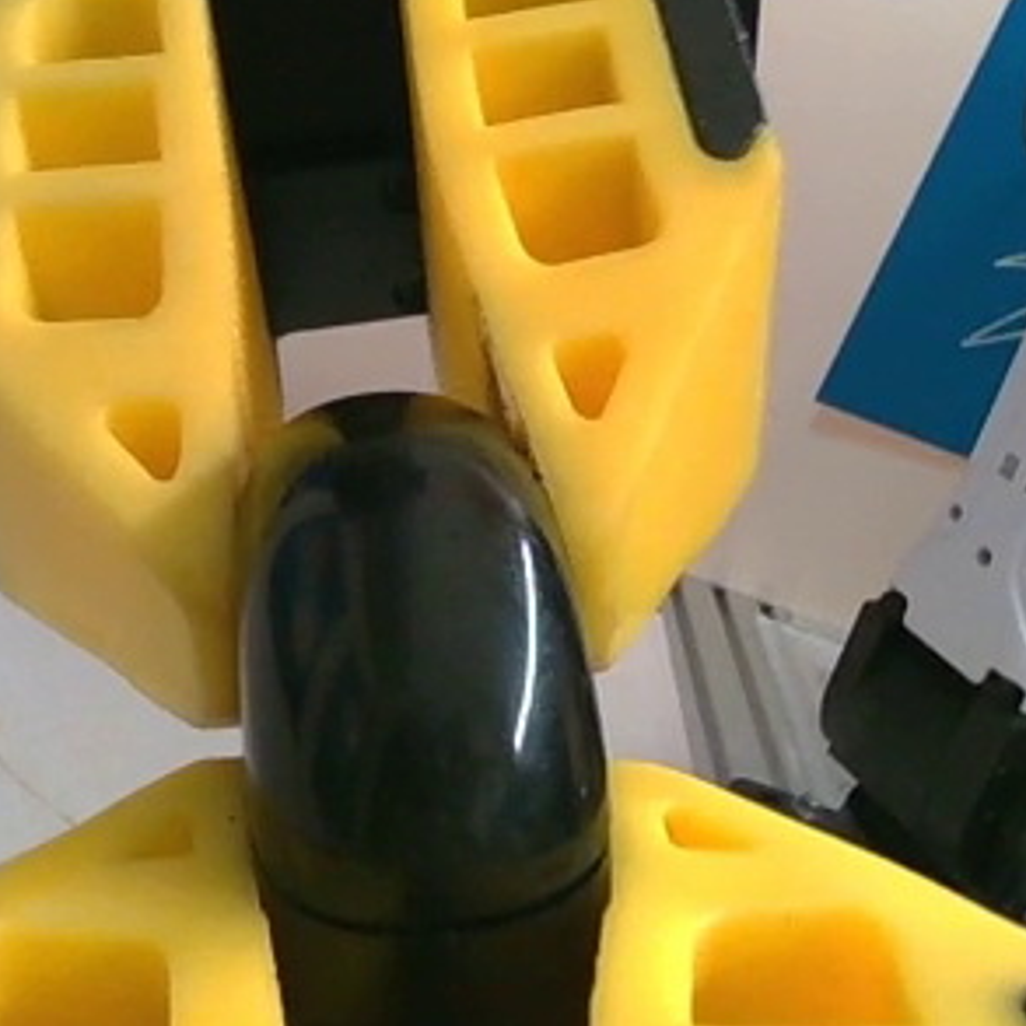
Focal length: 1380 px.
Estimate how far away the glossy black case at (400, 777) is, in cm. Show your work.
Physical size ≈ 1.9 cm
Edge pixels: (250, 789), (606, 763)
Size in the image = √((606 − 250)² + (789 − 763)²) = 357 px
Distance from the camera = focal length × physical size / size in the image = 1380 × 1.9 / 357 = 7.3 cm
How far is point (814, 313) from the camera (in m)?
0.75
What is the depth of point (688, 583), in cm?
79.2
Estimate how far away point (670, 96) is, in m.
0.10
